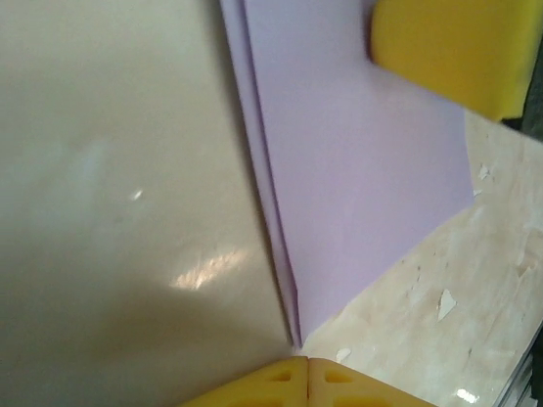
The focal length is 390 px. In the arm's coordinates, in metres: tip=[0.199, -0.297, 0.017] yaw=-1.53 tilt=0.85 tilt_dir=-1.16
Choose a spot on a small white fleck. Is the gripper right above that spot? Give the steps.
Small white fleck: pixel (342, 352)
Going straight down, the gripper lands at: (297, 373)
Offset right in the picture ≈ 0.018 m
Offset up in the picture ≈ -0.001 m
Picture right, in the arm's axes = (cos(yaw), sin(yaw)) = (cos(-1.53), sin(-1.53)) = (0.041, -0.999)
Picture up, in the arm's axes = (-sin(yaw), cos(yaw)) = (0.999, 0.041)
Move = offset right × picture right + offset up × picture up = 0.018 × (0.041, -0.999) + (-0.001) × (0.999, 0.041) = (0.000, -0.018) m
New position = tip + move = (0.199, -0.297) + (0.000, -0.018) = (0.199, -0.315) m
Distance to move = √(0.000² + (-0.018)²) = 0.018 m
Lined up (within 0.02 m)? 0.018 < 0.02, so yes
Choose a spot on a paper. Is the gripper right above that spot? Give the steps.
Paper: pixel (360, 152)
Going straight down, the gripper lands at: (297, 373)
Offset right in the picture ≈ 0.021 m
Offset up in the picture ≈ 0.055 m
Picture right, in the arm's axes = (cos(yaw), sin(yaw)) = (cos(-1.53), sin(-1.53)) = (0.041, -0.999)
Picture up, in the arm's axes = (-sin(yaw), cos(yaw)) = (0.999, 0.041)
Move = offset right × picture right + offset up × picture up = 0.021 × (0.041, -0.999) + 0.055 × (0.999, 0.041) = (0.056, -0.019) m
New position = tip + move = (0.199, -0.297) + (0.056, -0.019) = (0.255, -0.316) m
Distance to move = √(0.056² + (-0.019)²) = 0.059 m
Lined up (within 0.02 m)? 0.059 ≥ 0.02, so no
